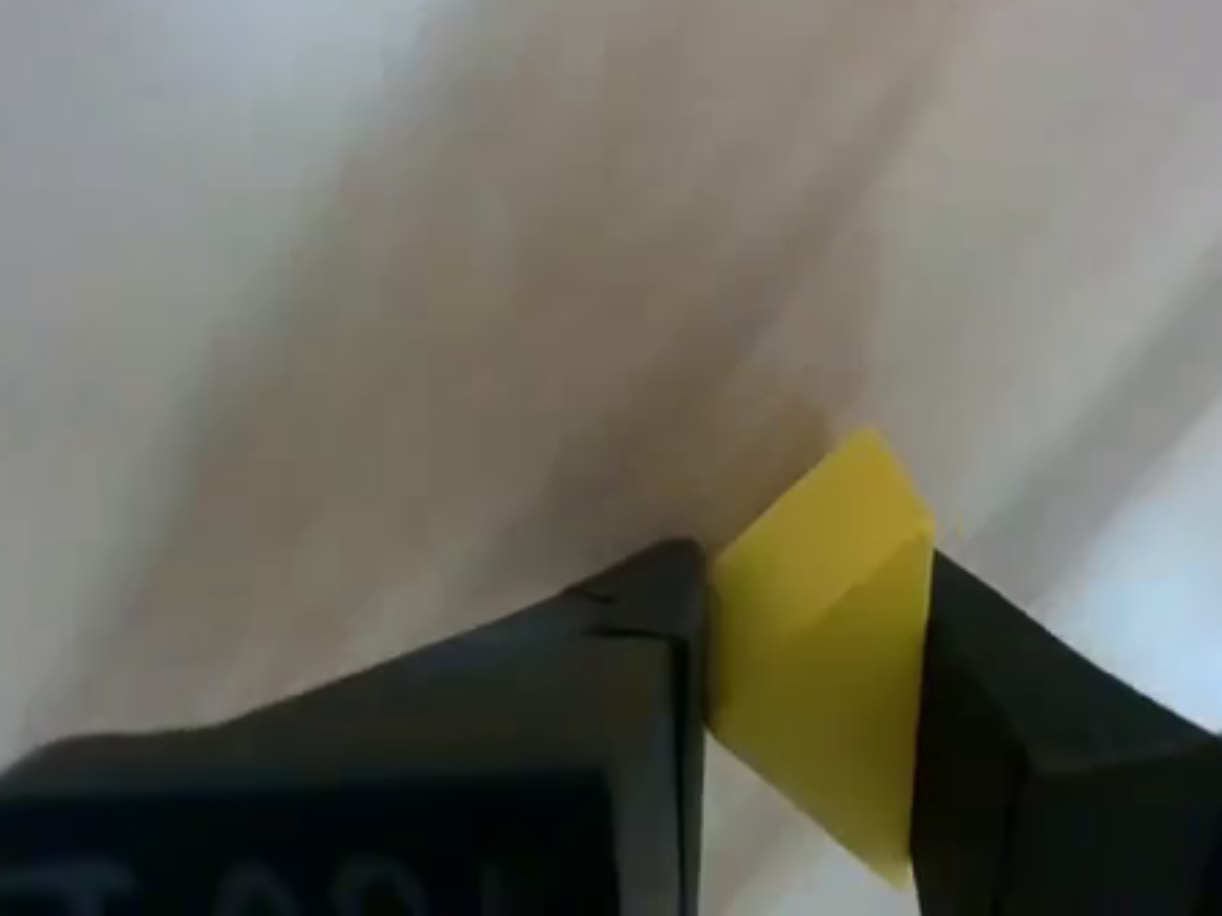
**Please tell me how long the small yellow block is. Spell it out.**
Four centimetres.

